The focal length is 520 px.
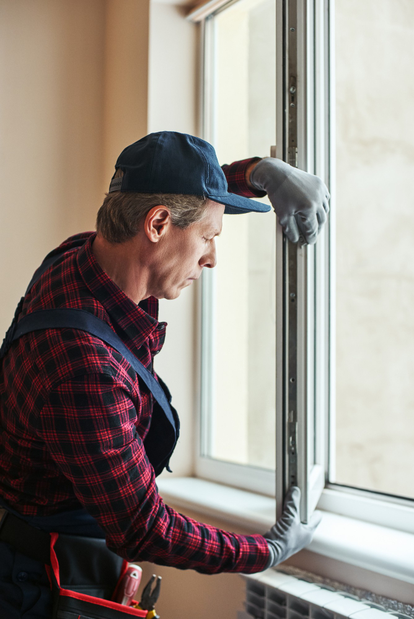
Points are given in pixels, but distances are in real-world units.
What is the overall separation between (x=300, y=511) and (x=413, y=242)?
671mm

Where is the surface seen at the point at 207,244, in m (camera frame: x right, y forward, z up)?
(0.00, 0.94, 0.12)

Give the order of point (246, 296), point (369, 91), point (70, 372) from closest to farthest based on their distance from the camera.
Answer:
point (70, 372), point (369, 91), point (246, 296)

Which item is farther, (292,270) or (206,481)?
(206,481)

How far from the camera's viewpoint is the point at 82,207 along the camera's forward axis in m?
1.59

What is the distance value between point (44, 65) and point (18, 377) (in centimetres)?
108

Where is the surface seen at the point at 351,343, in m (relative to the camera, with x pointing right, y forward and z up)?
(0.39, 1.40, -0.09)

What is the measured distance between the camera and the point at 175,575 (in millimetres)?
1328

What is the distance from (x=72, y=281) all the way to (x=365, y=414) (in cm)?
89

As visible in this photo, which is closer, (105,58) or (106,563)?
(106,563)

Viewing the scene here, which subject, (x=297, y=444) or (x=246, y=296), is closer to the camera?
(x=297, y=444)

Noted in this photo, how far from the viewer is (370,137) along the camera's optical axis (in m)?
1.41

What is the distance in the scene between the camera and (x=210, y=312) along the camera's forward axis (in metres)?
1.63

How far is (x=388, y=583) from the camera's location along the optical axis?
3.07 feet

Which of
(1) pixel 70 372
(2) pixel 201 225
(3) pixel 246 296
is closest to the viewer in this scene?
(1) pixel 70 372

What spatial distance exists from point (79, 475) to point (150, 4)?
1.35 meters

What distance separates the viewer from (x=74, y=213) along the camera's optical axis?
1577 mm

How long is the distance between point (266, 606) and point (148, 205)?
819 mm

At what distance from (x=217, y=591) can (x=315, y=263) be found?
0.80 metres

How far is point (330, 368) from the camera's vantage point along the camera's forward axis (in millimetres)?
1253

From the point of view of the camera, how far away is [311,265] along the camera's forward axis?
116 centimetres

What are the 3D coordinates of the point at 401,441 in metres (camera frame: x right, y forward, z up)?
(0.49, 1.29, -0.33)

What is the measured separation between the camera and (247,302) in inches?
63.9
